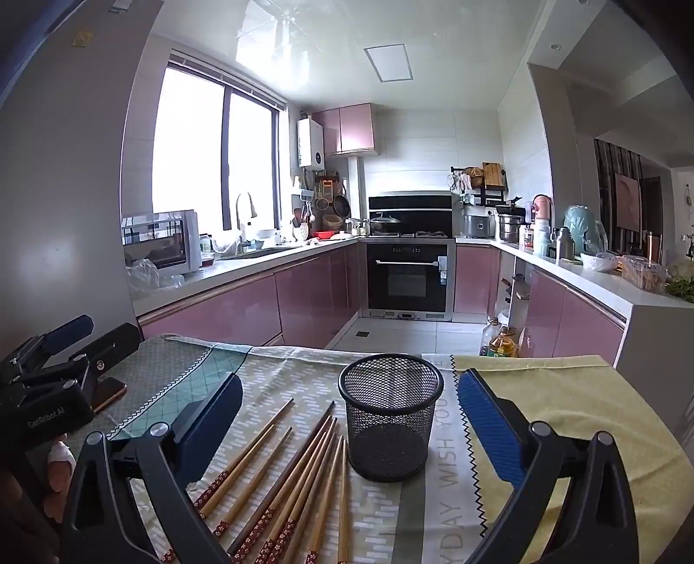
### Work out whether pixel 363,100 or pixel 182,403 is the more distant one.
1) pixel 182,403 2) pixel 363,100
2)

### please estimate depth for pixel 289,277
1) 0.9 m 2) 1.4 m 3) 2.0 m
2)

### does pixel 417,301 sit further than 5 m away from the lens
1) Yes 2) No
2)

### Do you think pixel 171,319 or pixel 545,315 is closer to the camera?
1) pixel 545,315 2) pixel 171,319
2)

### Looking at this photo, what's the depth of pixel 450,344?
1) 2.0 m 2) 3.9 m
1)

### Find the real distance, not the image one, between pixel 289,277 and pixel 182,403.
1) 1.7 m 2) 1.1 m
2)

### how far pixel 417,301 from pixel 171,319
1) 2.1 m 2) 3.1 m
1)

